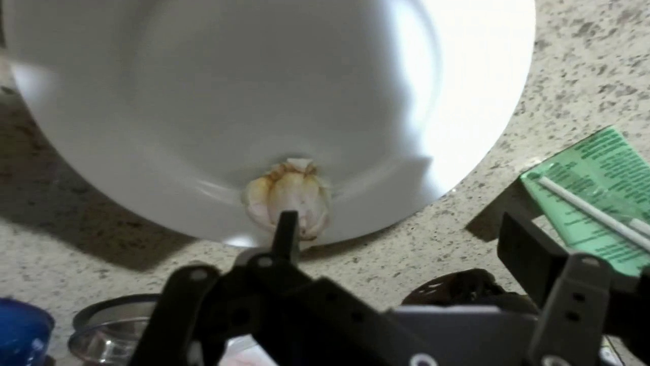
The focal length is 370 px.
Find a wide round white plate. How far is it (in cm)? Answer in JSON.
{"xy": [285, 92], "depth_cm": 18.1}
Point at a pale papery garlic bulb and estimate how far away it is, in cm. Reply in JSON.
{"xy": [290, 193], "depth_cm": 20.5}
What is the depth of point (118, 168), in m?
0.188
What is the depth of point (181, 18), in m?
0.147
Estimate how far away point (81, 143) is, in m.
0.171
